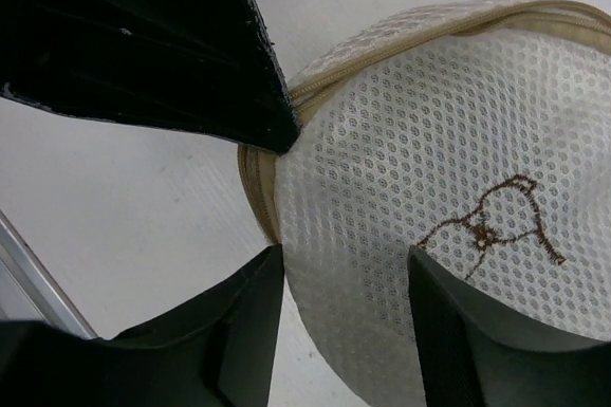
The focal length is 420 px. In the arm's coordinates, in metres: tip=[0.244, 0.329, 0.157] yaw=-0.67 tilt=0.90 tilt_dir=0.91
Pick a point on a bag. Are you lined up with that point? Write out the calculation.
Bag: pixel (497, 134)
Where the gripper would land if lowered straight down: (342, 241)
Error right in the image ≈ 0.058 m
Error up in the image ≈ 0.040 m
Image right, in the arm's axes = (cos(yaw), sin(yaw)) = (cos(-0.67), sin(-0.67)) = (0.784, -0.621)
Image up, in the arm's axes = (-sin(yaw), cos(yaw)) = (0.621, 0.784)
Move = error right × image right + error up × image up = 0.058 × (0.784, -0.621) + 0.040 × (0.621, 0.784) = (0.070, -0.005) m
Target = tip + move = (0.244, 0.329) + (0.070, -0.005) = (0.314, 0.324) m
Distance to move = √(0.070² + (-0.005)²) = 0.070 m
Lined up (within 0.02 m)? 0.070 ≥ 0.02, so no
